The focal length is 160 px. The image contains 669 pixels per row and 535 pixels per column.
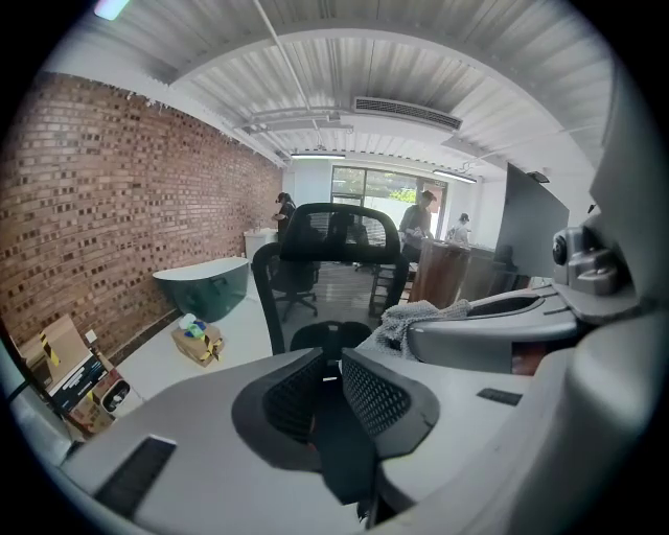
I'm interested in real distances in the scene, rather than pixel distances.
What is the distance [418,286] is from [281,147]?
3423 mm

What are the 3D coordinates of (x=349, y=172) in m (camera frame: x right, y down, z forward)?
(0.405, -2.316, 3.629)

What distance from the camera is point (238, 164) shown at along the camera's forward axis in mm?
2071

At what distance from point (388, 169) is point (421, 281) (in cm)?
332.3

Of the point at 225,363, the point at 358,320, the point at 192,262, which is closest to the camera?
the point at 358,320

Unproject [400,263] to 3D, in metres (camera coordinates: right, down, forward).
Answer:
(0.217, -0.003, 0.487)

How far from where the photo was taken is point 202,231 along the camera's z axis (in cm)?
165.8

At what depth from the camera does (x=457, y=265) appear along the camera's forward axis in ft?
3.490

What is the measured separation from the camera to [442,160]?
2686mm

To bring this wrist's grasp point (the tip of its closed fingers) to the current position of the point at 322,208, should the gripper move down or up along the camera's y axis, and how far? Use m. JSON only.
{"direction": "up", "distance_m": 0.199}

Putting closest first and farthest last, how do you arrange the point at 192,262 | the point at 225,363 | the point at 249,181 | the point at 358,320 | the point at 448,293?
the point at 358,320
the point at 225,363
the point at 448,293
the point at 192,262
the point at 249,181

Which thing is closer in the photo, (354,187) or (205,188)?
(205,188)

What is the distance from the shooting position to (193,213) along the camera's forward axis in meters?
1.479

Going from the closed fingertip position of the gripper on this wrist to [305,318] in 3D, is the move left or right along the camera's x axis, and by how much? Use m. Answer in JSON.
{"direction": "left", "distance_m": 0.095}

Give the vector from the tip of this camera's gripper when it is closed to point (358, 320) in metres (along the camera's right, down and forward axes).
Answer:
(0.073, 0.131, 0.394)

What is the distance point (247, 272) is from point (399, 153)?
3781 millimetres

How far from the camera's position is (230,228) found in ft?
7.186

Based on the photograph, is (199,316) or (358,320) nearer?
(358,320)

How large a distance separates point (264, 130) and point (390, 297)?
290.3cm

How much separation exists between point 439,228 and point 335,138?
11.100 feet

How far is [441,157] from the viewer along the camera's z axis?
2.554 meters

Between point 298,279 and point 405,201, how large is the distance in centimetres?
410.5

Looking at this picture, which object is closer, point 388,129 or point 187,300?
point 187,300

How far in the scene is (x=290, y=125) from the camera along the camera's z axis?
6.403 ft

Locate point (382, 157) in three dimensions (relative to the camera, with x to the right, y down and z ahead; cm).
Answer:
(113.4, -252.3, 318.9)

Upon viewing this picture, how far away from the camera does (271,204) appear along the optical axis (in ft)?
10.978

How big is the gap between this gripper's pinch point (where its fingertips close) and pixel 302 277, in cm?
34.8
